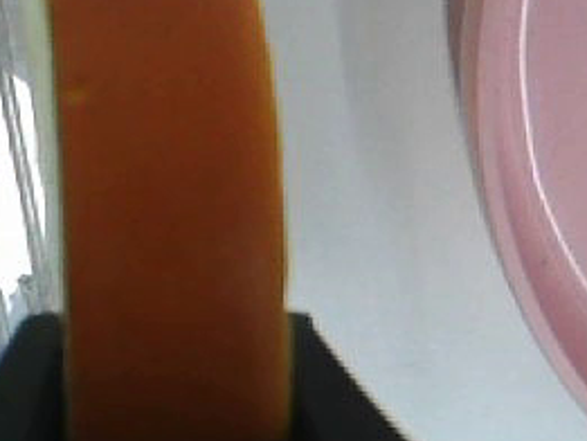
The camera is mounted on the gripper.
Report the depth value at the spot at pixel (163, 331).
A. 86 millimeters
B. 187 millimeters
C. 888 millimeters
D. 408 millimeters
A
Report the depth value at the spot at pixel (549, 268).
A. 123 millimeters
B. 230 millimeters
B
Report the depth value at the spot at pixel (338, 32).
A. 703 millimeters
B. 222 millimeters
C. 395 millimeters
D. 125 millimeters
B
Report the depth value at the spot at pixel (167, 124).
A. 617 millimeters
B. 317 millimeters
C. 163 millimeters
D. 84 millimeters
D
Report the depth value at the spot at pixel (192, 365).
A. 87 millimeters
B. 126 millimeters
A
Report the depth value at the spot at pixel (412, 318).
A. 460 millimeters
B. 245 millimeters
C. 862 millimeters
B
